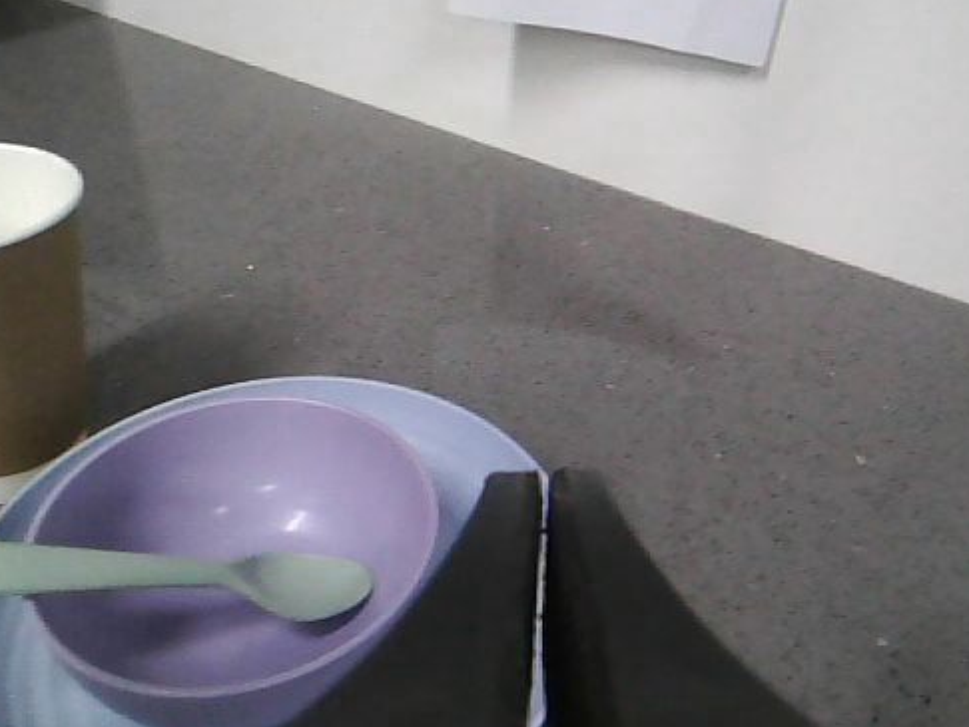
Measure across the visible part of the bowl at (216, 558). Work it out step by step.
True size ≈ 13.8 cm
Edges: (88, 687), (360, 415)
Size in the image = √((360 - 88)² + (687 - 415)²) = 385 px
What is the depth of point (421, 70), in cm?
77.6
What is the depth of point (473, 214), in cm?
67.4
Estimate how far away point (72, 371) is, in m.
0.414
